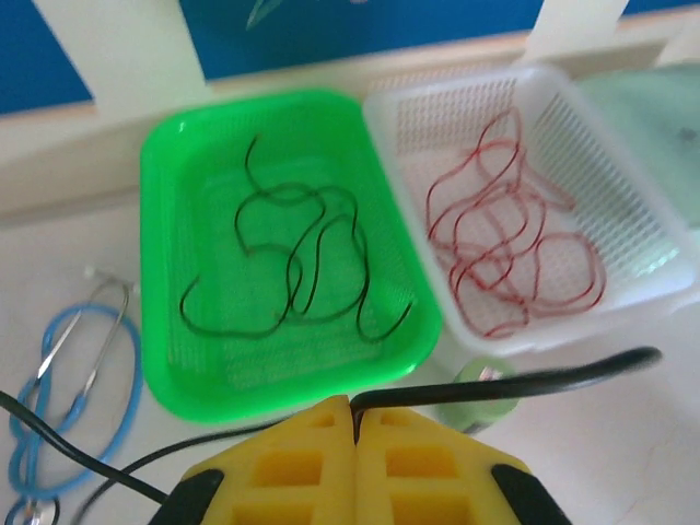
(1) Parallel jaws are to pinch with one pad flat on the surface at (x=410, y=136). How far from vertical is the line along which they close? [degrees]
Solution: 79°
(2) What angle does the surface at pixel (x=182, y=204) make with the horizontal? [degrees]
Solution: 80°
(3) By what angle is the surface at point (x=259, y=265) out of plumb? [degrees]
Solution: 89°
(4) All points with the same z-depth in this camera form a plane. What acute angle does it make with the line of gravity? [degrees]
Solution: 60°
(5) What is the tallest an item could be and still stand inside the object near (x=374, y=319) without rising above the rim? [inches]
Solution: 3.6 inches
